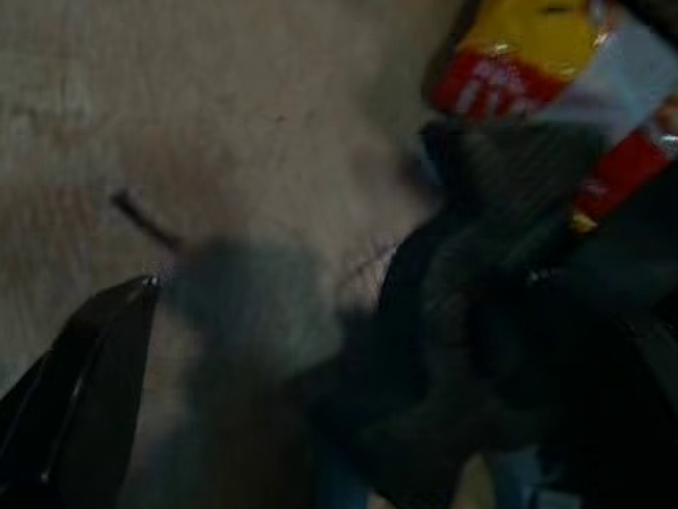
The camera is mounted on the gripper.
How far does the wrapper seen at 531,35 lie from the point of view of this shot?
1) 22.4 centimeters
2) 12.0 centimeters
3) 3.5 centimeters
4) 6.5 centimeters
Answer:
1
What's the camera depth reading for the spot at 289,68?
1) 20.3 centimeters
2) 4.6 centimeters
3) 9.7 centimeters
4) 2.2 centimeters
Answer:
1
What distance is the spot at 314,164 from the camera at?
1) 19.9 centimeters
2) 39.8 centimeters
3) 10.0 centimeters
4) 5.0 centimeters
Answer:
1
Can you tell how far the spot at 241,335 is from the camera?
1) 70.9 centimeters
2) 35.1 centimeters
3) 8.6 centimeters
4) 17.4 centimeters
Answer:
4
